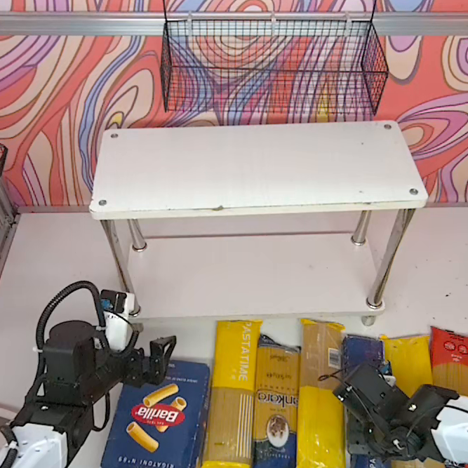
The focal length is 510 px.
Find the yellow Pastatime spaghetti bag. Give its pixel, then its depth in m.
(231, 408), 0.892 m
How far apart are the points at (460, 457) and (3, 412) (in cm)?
70.4
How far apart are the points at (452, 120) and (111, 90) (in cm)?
72.9
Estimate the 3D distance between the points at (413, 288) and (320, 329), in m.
0.26
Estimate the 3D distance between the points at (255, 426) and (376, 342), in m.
0.28
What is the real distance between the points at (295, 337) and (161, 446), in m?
0.34
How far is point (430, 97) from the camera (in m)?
1.06
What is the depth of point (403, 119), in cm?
111.5
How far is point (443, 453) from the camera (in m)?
0.60
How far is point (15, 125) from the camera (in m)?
1.10
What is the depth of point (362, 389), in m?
0.69
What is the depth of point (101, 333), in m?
0.80
